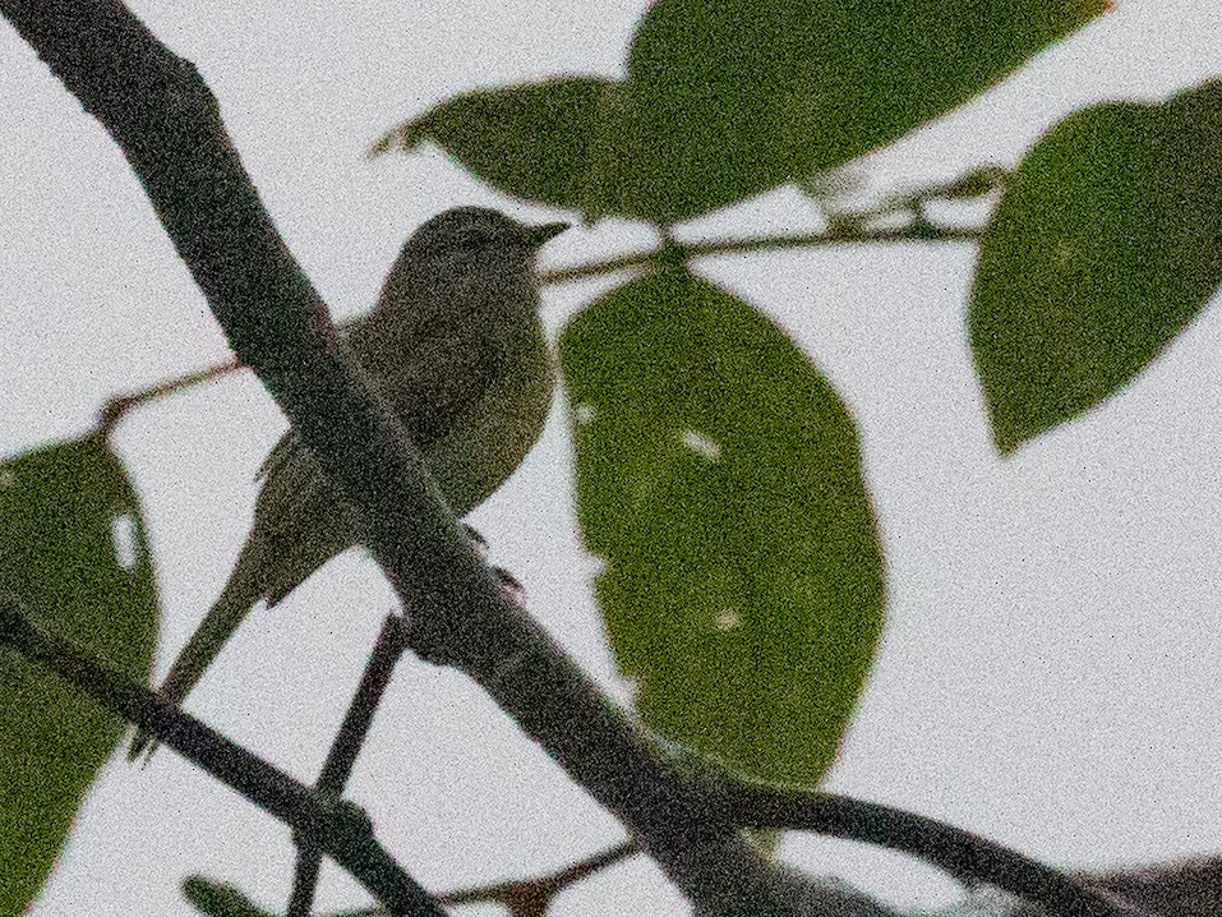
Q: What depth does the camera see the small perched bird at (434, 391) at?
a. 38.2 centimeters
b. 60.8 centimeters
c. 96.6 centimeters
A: b. 60.8 centimeters
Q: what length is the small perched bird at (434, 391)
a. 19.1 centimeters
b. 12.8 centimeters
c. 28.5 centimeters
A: b. 12.8 centimeters
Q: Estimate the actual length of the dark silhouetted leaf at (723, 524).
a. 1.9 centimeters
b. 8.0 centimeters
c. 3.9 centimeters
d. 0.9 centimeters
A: b. 8.0 centimeters
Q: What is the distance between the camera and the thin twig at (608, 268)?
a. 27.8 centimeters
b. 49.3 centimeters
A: b. 49.3 centimeters
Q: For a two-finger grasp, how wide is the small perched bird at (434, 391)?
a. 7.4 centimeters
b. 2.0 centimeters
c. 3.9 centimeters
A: c. 3.9 centimeters
